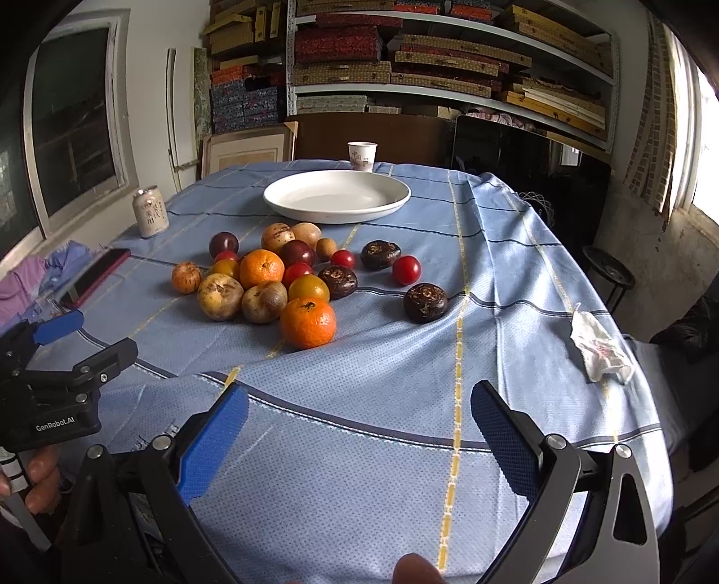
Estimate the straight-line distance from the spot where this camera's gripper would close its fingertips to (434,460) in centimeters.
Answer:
7.7

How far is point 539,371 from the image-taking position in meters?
0.207

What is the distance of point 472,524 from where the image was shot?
113mm

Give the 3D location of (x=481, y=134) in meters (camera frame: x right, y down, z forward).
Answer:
(0.592, -0.850, 1.087)

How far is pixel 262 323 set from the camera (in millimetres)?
240

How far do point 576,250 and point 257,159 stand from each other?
1962 millimetres

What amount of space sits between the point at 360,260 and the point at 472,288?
138 millimetres

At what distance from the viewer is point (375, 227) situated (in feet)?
1.337

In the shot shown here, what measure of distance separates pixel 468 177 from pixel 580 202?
41.18 inches

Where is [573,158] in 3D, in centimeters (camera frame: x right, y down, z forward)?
(113.7, -79.2, 99.5)

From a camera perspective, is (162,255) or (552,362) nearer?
(552,362)

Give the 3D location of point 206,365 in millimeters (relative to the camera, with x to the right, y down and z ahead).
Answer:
(-124, 47, 193)

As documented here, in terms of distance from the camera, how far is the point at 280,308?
235mm

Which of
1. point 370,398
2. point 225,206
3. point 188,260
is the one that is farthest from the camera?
point 225,206

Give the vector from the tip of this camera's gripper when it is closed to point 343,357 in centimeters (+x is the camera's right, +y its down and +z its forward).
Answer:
(-1.5, 0.1, 7.2)

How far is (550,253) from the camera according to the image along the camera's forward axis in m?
0.358

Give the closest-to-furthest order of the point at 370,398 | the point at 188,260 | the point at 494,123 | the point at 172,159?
the point at 370,398
the point at 188,260
the point at 494,123
the point at 172,159

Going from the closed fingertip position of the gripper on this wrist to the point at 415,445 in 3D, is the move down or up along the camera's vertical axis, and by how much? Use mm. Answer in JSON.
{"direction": "down", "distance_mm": 52}

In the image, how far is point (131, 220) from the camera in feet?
3.447

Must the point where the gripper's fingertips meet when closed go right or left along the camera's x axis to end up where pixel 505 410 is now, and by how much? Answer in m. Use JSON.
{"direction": "right", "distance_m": 0.049}

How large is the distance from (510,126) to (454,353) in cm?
139.3

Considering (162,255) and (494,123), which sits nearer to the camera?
(162,255)

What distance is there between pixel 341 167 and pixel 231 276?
575 mm

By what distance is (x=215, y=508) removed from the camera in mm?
106

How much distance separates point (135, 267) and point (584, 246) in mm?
1778

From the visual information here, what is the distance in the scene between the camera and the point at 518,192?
3.947 ft

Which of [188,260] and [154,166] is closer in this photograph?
[188,260]
